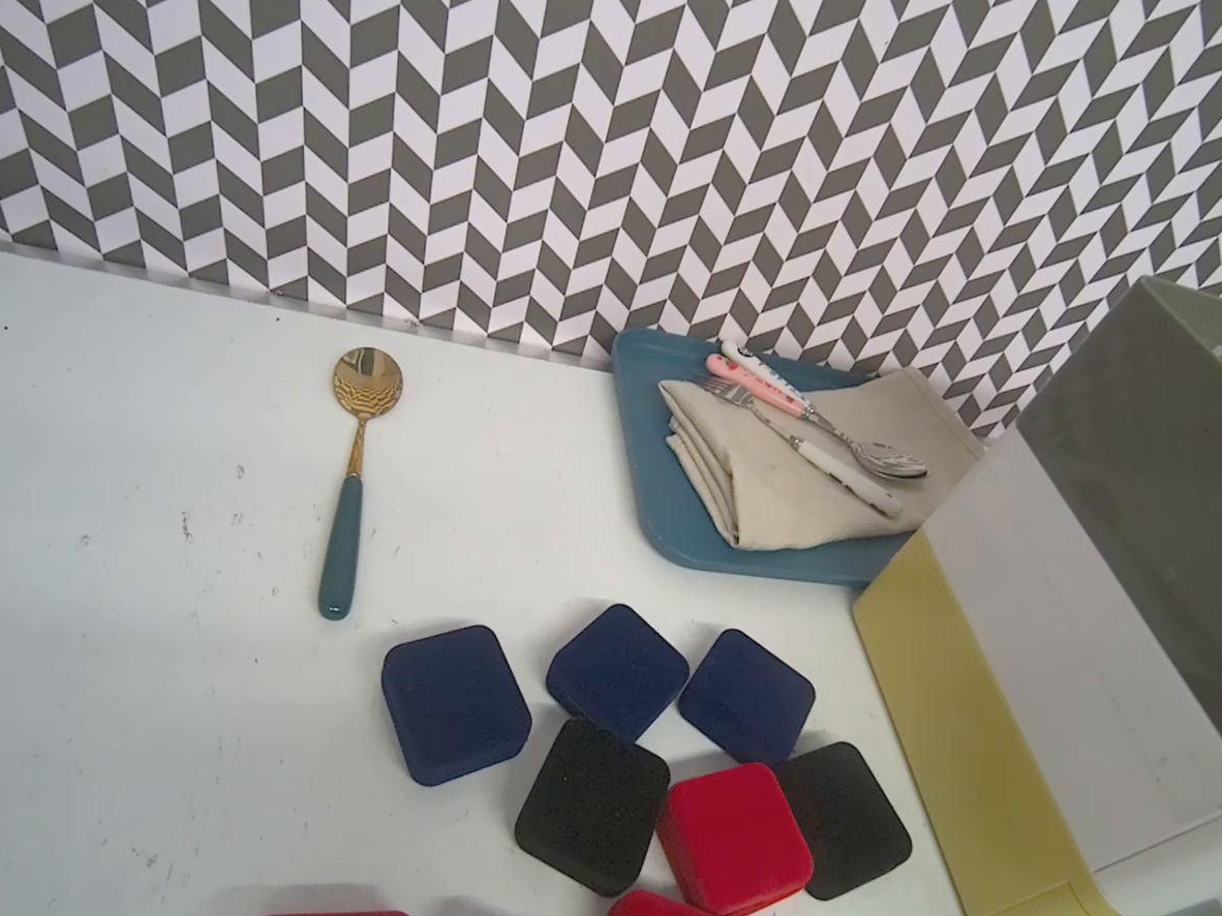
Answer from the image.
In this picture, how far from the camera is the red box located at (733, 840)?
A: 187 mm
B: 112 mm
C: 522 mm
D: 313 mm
D
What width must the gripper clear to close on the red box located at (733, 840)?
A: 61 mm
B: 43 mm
A
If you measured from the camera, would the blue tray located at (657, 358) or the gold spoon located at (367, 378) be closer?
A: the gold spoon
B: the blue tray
A
